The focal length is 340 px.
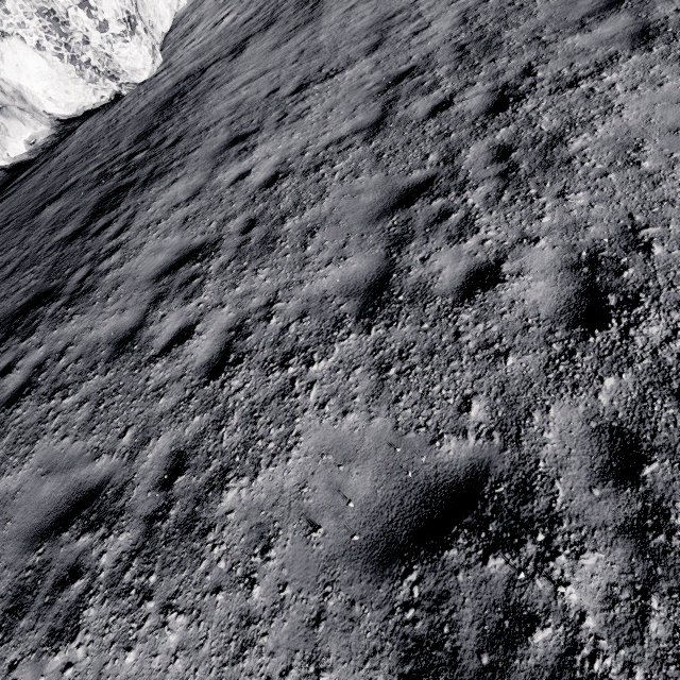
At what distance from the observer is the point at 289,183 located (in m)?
6.37

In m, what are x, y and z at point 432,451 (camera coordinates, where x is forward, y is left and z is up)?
(2.92, -0.80, -0.95)

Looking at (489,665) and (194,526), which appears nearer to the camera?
(489,665)

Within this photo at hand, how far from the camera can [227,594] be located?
9.38 ft

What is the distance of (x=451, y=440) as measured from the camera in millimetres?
2912

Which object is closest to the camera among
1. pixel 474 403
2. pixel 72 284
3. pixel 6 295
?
pixel 474 403

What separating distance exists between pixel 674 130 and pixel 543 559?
16.1ft

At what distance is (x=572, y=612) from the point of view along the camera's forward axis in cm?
212

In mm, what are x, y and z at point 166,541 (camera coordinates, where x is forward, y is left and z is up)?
(3312, 1692, -1962)

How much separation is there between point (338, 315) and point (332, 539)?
2364 mm

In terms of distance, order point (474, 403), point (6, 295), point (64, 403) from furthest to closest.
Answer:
1. point (6, 295)
2. point (64, 403)
3. point (474, 403)

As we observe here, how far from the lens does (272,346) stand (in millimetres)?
4230

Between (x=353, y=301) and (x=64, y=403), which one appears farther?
(x=64, y=403)

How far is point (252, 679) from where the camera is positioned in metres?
2.49

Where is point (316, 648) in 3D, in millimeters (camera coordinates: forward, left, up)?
(2461, 173, -2234)

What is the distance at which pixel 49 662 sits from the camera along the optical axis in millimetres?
3074

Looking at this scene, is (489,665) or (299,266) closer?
(489,665)

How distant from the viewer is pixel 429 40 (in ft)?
25.3

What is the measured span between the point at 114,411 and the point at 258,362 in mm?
2227

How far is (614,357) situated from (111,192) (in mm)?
12265

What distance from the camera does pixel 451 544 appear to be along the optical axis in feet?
8.25

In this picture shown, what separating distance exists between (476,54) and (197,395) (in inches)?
315

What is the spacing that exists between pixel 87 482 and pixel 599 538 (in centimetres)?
511
